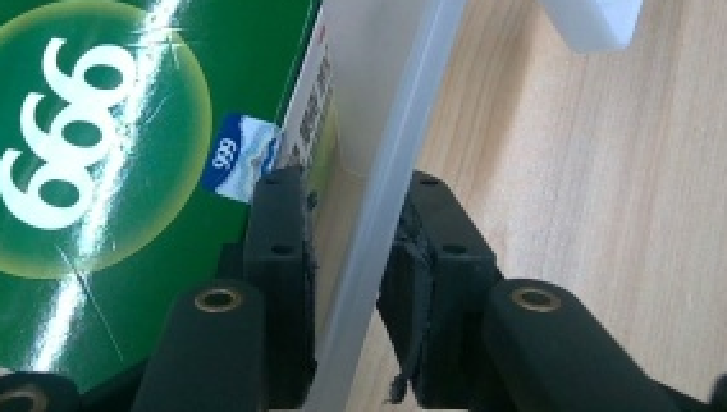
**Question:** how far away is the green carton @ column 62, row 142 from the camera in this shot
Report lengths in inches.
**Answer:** 3.8 inches

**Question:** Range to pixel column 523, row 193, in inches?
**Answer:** 7.0 inches

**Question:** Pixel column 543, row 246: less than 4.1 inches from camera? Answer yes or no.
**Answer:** No

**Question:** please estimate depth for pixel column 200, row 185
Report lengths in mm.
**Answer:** 97 millimeters

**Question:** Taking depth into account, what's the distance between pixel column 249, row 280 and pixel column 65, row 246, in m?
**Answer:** 0.040 meters

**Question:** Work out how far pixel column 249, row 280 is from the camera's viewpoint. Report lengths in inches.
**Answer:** 3.0 inches

